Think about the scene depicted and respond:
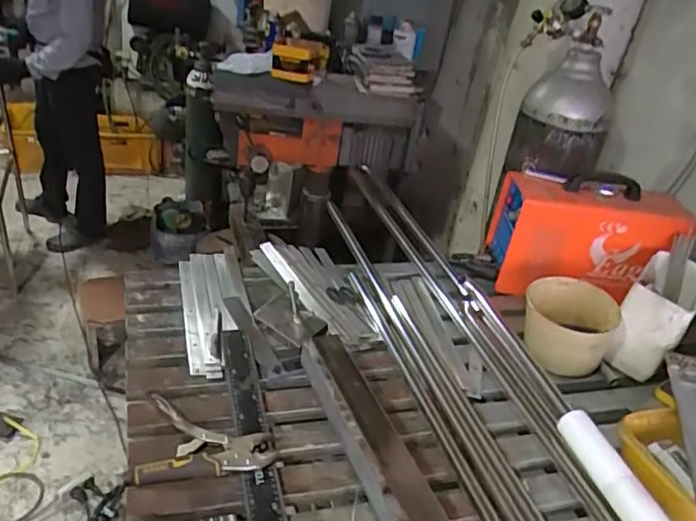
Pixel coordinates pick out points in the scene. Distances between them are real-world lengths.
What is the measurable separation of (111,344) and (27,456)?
542mm

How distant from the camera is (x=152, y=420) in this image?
870mm

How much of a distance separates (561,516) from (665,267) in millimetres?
551

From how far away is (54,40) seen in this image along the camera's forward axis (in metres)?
2.140

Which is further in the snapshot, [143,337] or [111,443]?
[111,443]

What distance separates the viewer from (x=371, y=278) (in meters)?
1.298

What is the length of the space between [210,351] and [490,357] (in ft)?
1.673

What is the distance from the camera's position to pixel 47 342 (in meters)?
2.163

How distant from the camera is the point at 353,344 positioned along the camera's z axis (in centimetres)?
107.9

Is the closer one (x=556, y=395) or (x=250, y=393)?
(x=250, y=393)

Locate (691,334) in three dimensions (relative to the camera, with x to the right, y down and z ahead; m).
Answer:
(0.681, 0.148, 1.213)

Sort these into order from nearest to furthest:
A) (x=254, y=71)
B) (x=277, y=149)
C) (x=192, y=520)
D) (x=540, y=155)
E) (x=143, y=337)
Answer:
(x=192, y=520) → (x=143, y=337) → (x=540, y=155) → (x=254, y=71) → (x=277, y=149)

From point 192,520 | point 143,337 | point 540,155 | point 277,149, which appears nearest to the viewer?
point 192,520

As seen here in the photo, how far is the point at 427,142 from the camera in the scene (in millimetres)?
2262

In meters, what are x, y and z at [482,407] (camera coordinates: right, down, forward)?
(0.224, 0.246, 1.002)

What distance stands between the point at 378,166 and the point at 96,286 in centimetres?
128.2

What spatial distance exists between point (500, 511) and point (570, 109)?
2.731 feet

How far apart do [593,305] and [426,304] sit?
314 mm

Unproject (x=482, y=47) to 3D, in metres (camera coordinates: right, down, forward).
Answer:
(0.438, -0.697, 1.957)

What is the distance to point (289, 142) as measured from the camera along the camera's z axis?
1.740 metres

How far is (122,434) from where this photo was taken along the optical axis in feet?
6.376

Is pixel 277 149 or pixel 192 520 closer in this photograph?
pixel 192 520

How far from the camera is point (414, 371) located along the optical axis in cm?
104.7
